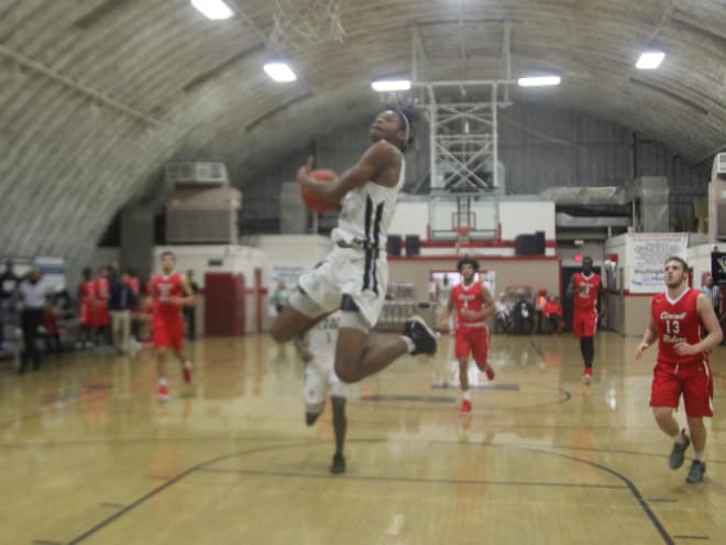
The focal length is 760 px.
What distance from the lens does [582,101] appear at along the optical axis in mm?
16219

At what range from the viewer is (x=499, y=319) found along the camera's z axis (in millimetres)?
18531

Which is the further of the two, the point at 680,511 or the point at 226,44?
the point at 226,44

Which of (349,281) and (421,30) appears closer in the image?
(349,281)

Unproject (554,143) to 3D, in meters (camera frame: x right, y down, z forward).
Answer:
(4.22, -2.83, 16.80)

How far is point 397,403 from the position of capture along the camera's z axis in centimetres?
780

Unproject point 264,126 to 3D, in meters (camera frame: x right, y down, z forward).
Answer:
(-2.49, -3.70, 19.33)

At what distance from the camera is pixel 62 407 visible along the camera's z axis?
7.59 metres

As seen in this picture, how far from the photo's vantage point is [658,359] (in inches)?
193

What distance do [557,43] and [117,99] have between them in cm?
852

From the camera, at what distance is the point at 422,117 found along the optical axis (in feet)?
53.9

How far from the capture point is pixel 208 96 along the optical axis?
15.9 meters

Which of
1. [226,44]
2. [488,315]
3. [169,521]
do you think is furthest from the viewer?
[226,44]

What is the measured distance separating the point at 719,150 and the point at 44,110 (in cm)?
1207

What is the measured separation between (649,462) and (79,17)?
972 centimetres

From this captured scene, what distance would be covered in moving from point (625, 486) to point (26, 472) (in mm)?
3715

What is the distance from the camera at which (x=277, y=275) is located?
69.2 ft

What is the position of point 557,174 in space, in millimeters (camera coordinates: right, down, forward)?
(3841, -1937, 15102)

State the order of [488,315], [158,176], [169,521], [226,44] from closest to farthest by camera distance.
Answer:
[169,521] → [488,315] → [226,44] → [158,176]

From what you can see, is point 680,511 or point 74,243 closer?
point 680,511

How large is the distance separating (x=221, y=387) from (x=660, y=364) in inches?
221

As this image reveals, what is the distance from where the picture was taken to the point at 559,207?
49.9 ft

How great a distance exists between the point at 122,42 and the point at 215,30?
5.81 ft
